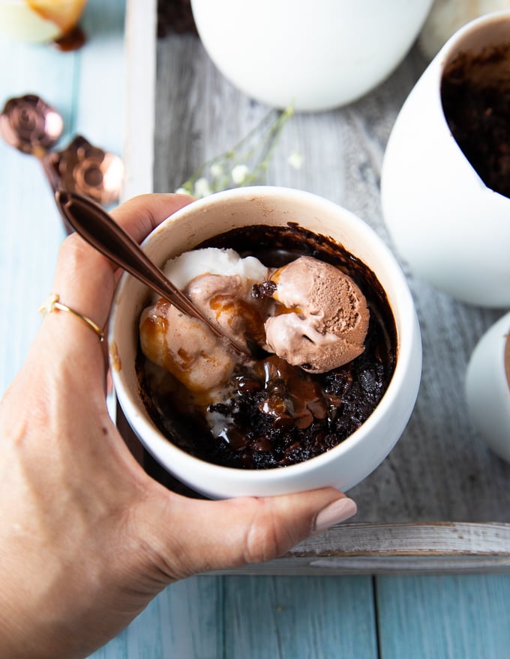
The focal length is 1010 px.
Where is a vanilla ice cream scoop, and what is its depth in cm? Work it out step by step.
Location: (217, 305)
Edge pixels: (175, 377), (237, 254)
Size in the image = sqrt((237 - 175)^2 + (377 - 254)^2) = 138 px
Actual size: about 4.9 cm
Distance = focal length * actual size / size in the image = 1010 * 4.9 / 138 = 35.9 cm
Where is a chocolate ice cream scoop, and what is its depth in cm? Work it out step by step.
Location: (316, 316)
Edge pixels: (299, 257), (331, 368)
Size in the image = sqrt((331 - 299)^2 + (368 - 257)^2) = 116 px
Actual size: about 4.1 cm
Distance = focal length * actual size / size in the image = 1010 * 4.1 / 116 = 35.7 cm
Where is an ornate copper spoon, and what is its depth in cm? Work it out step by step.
Location: (127, 254)
Edge pixels: (56, 192), (245, 356)
Size in the image = sqrt((245 - 56)^2 + (356 - 192)^2) = 250 px
Actual size: about 8.1 cm
Distance = focal length * actual size / size in the image = 1010 * 8.1 / 250 = 32.7 cm
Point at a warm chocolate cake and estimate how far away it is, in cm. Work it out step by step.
Location: (276, 386)
Edge pixels: (204, 458), (373, 274)
Size in the image = sqrt((373 - 204)^2 + (458 - 274)^2) = 250 px
Actual size: about 9.0 cm
Distance = focal length * actual size / size in the image = 1010 * 9.0 / 250 = 36.4 cm
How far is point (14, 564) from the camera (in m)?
0.332
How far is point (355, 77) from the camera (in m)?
0.444
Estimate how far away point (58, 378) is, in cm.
33.7
